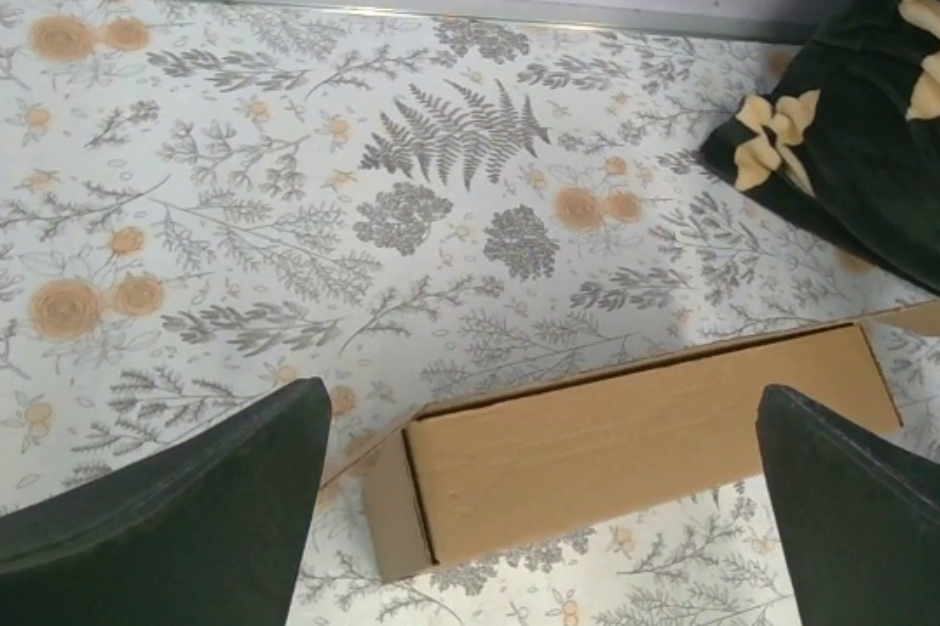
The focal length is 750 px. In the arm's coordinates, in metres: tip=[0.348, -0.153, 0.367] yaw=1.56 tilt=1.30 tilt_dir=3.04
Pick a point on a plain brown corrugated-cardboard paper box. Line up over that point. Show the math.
Plain brown corrugated-cardboard paper box: pixel (536, 461)
Spot straight below the gripper: (406, 523)
Gap right in the image ≈ 0.052 m
Gap up in the image ≈ 0.026 m
Image right, in the arm's axes = (cos(yaw), sin(yaw)) = (cos(1.56), sin(1.56)) = (0.011, 1.000)
Image up, in the arm's axes = (-sin(yaw), cos(yaw)) = (-1.000, 0.011)
Move = gap right * image right + gap up * image up = 0.052 * (0.011, 1.000) + 0.026 * (-1.000, 0.011) = (-0.025, 0.052) m
Goal = tip + move = (0.348, -0.153) + (-0.025, 0.052) = (0.323, -0.101) m
Length of the move = sqrt((-0.025)^2 + 0.052^2) = 0.058 m
Lined up before the move (within 0.02 m)? 0.058 >= 0.02, so no
